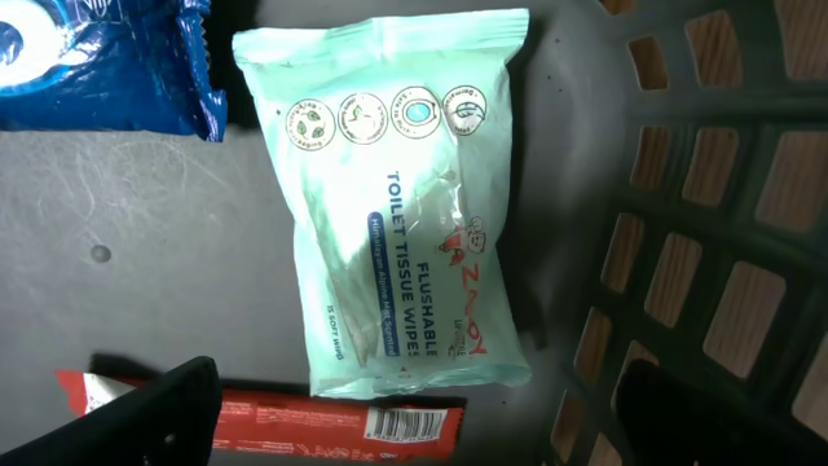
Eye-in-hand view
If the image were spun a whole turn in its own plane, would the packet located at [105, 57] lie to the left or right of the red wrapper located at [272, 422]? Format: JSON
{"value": "left"}
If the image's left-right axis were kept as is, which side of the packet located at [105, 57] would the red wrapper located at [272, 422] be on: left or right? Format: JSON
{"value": "right"}
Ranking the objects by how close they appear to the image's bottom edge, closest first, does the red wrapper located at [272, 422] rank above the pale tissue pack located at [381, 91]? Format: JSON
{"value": "yes"}
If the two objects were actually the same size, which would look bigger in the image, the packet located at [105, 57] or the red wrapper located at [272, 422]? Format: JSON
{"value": "the packet"}
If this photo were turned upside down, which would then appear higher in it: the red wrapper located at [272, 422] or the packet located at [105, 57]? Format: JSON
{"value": "the red wrapper"}
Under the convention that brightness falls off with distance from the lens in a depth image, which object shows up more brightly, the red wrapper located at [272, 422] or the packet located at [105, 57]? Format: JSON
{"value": "the packet"}
